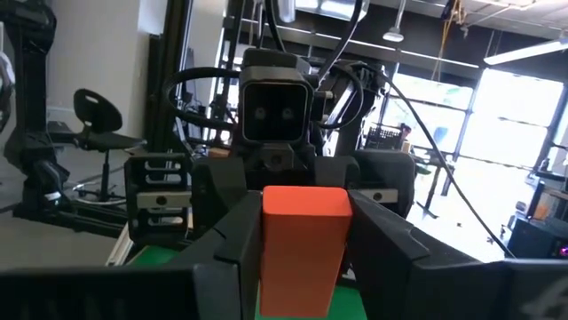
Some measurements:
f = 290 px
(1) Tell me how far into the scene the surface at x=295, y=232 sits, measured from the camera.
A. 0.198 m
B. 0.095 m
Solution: B
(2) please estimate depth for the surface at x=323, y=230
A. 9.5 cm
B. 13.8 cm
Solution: A
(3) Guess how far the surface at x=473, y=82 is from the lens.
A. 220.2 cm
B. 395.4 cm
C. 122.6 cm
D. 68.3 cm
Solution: B
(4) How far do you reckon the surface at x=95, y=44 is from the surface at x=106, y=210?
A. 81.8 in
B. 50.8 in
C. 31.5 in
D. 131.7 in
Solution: D
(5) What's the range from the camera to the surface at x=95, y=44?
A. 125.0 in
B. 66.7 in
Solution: A
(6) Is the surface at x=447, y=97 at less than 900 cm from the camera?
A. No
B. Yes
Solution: B
